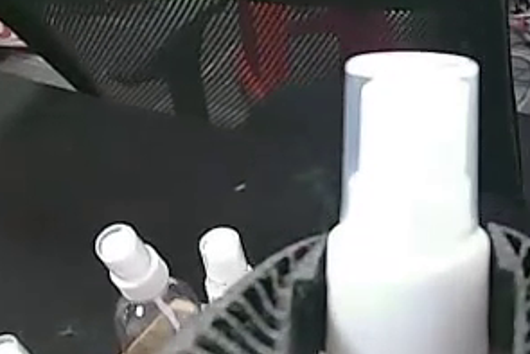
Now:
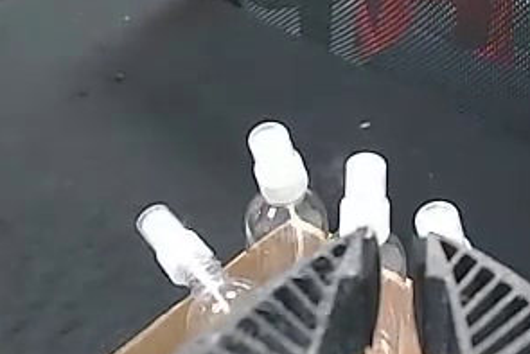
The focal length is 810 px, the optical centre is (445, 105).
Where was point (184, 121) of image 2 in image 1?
[55, 225]
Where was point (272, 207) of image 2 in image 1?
[138, 306]
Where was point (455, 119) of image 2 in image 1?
[330, 161]
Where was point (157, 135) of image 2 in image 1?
[29, 246]
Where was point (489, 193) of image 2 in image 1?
hidden
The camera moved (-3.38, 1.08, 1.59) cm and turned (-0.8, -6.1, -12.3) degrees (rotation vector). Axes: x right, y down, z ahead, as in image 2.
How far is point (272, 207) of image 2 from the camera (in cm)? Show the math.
In image 1: (138, 306)
Lens distortion: small
With the camera's turn undone = (138, 306) rotated by (0.8, 6.1, 12.3) degrees = (201, 229)
Disparity in x = 201 - 272 = -71 px
Pixels from centre = 201 - 445 = -244 px
Depth = (focal length * move right - pixels from centre * move ahead) / disparity = (810 * (-3.38) - (-244) * 1.59) / (-71) = (-2737.8 - (-387.96)) / (-71) = -2349.84 / (-71) = 33.1 cm
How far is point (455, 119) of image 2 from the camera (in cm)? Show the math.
In image 1: (330, 161)
Lens distortion: small
With the camera's turn undone = (330, 161) rotated by (0.8, 6.1, 12.3) degrees = (408, 133)
Disparity in x = 408 - 455 = -47 px
Pixels from centre = 408 - 445 = -37 px
Depth = (focal length * move right - pixels from centre * move ahead) / disparity = (810 * (-3.38) - (-37) * 1.59) / (-47) = (-2737.8 - (-58.83)) / (-47) = -2678.97 / (-47) = 57.0 cm
